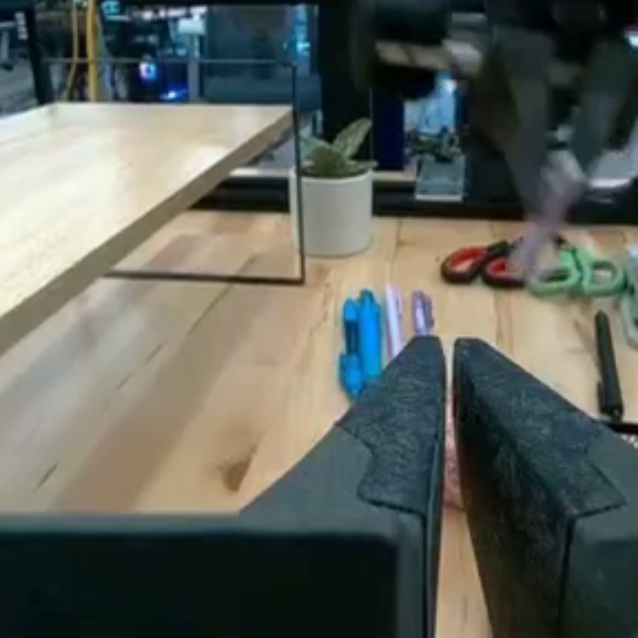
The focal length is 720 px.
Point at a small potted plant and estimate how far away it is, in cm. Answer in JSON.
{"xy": [333, 176], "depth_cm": 65.6}
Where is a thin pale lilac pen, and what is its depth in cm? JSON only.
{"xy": [393, 295], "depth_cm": 57.3}
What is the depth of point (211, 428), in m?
0.408
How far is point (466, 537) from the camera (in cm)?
33.0
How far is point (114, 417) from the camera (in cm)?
41.8
